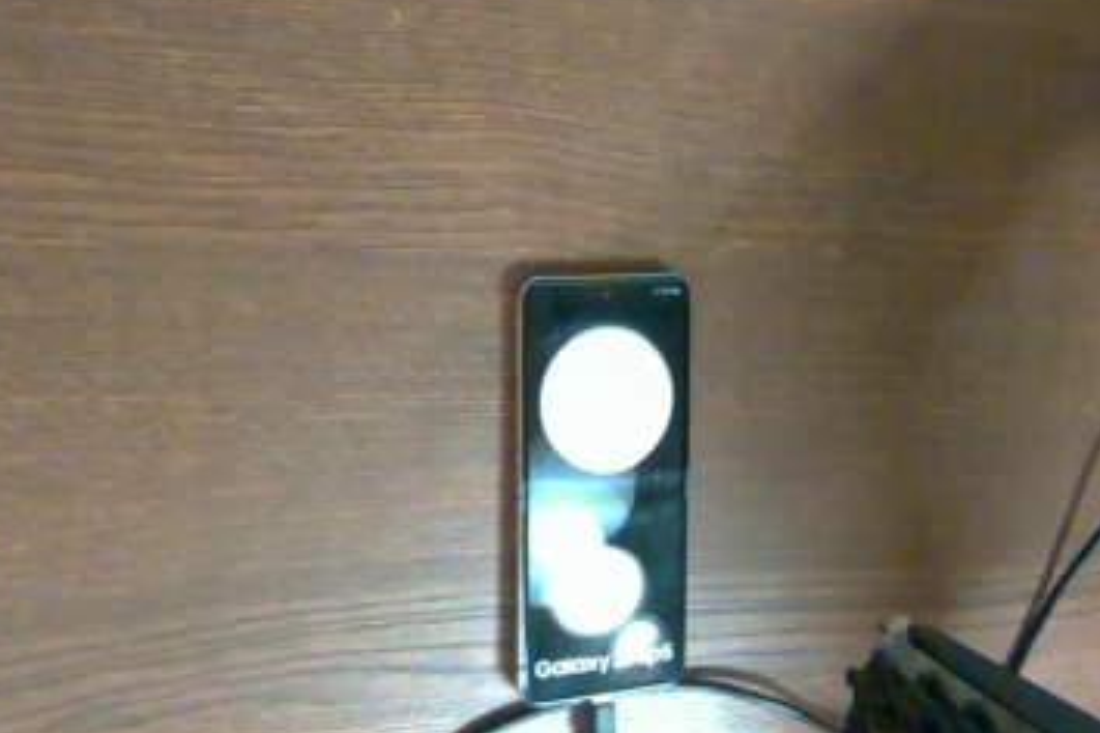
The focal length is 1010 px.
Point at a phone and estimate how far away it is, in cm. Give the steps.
Position in the image: (601, 392)
Edges: (602, 277), (602, 694)
Size in pixels = 694 - 277 = 417 px
Physical size ~ 16.2 cm
Distance = focal length * physical size / size in pixels = 1010 * 16.2 / 417 = 39.2 cm
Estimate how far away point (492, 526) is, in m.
0.385
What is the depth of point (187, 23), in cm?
34.0
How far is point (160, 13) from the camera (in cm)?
33.7
